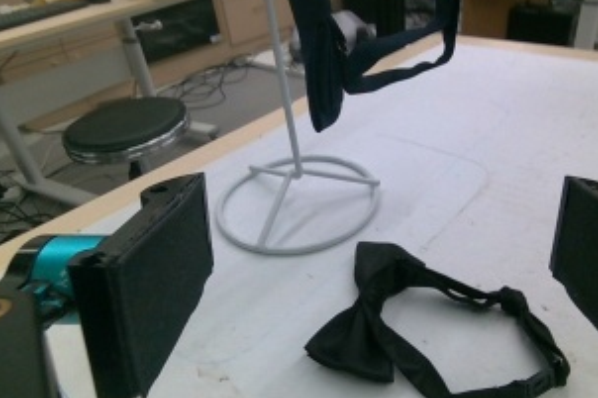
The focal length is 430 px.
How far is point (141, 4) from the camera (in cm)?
135.8
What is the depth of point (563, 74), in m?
0.548
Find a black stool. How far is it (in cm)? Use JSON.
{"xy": [117, 133], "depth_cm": 106.5}
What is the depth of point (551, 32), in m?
2.020
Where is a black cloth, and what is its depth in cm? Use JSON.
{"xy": [357, 347], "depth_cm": 22.5}
